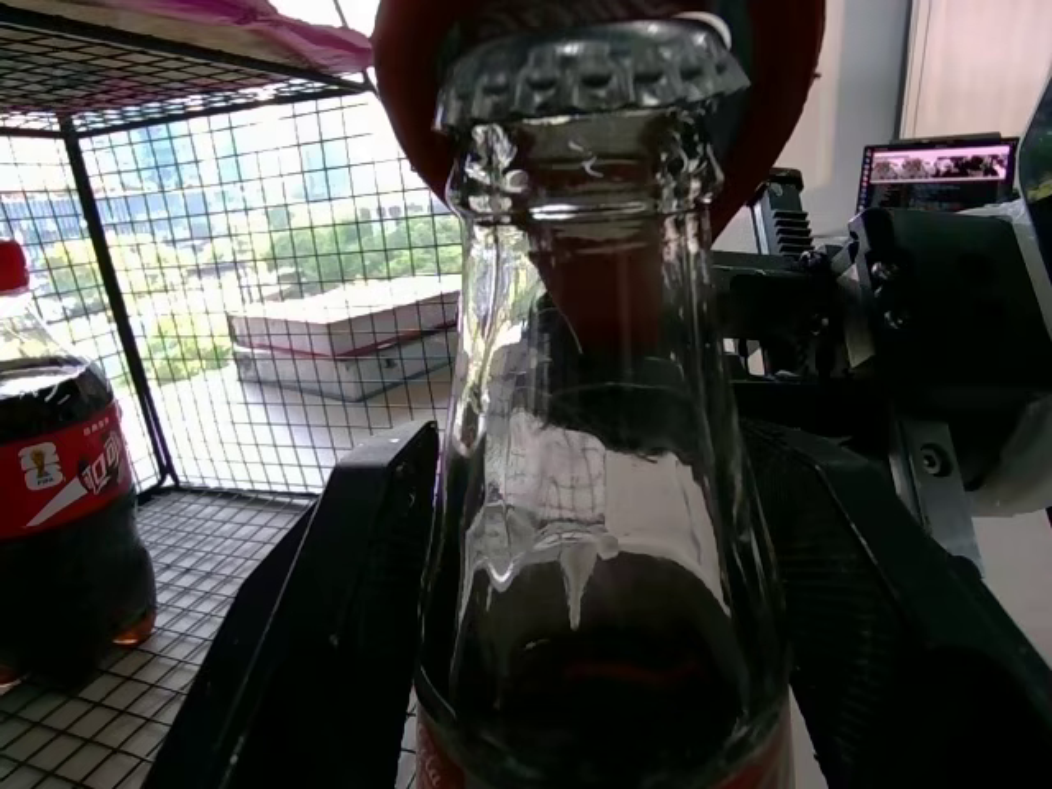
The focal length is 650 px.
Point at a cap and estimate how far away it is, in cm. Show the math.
Pixel: (12, 258)
Opposite edges: (14, 242), (14, 290)
Size in pixels = 290 - 242 = 48 px
Physical size ≈ 1.5 cm
Distance = focal length × physical size / size in pixels = 650 × 1.5 / 48 = 20.3 cm
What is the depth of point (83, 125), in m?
0.308
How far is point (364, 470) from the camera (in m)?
0.074
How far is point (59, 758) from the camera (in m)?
0.199
